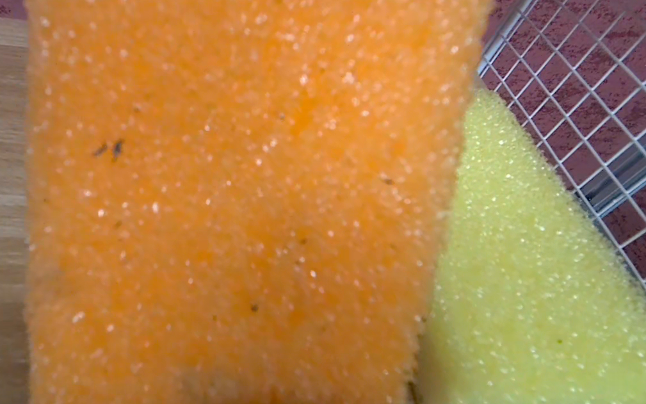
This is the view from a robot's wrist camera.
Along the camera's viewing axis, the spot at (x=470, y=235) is 14.8 centimeters out.
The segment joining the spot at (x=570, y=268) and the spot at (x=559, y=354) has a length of 2.9 centimeters.
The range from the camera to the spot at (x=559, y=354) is 13.4 centimeters.
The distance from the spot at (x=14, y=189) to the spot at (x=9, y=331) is 4.5 centimeters.
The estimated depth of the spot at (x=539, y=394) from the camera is 12.6 centimeters.
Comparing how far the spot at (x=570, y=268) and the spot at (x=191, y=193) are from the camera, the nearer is the spot at (x=191, y=193).
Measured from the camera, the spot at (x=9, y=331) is 10.1 centimeters away.
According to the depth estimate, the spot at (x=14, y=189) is 12.2 centimeters from the camera.
